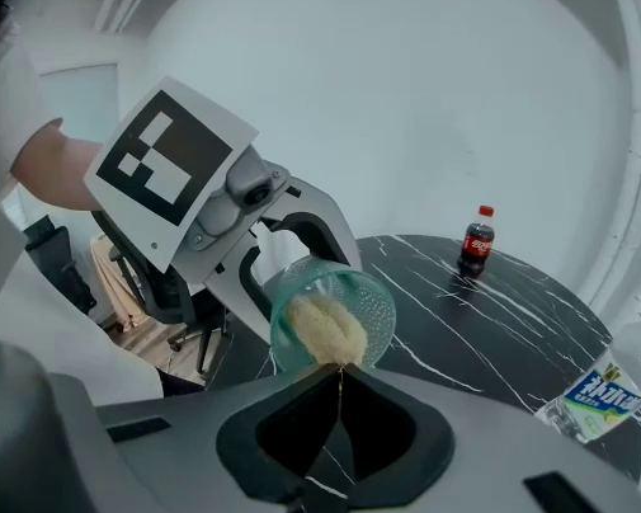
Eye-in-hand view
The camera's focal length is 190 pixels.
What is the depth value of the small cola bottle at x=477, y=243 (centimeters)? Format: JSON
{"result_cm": 31.3}
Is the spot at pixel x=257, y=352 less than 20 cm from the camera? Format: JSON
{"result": false}
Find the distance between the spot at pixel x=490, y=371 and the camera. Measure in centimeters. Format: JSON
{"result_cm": 17.4}
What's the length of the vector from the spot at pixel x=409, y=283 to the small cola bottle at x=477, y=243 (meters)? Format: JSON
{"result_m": 0.167}
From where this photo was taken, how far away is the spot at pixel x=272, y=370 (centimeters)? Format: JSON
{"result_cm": 23.1}
